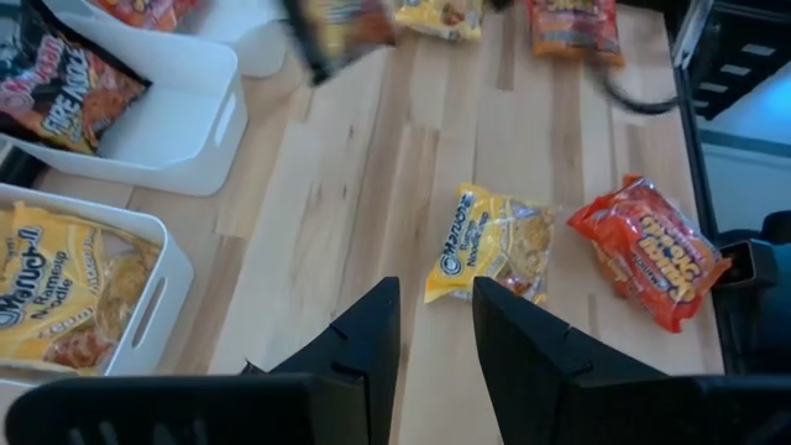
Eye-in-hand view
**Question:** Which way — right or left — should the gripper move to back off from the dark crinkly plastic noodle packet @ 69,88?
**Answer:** right

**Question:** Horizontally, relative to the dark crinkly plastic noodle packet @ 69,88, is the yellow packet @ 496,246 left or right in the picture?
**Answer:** right

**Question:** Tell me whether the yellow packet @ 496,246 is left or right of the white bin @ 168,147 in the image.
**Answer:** right

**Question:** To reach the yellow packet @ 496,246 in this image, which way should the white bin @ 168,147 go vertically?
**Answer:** down

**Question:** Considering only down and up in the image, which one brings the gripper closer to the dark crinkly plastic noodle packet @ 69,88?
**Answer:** up

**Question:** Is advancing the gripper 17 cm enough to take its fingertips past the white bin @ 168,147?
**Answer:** no

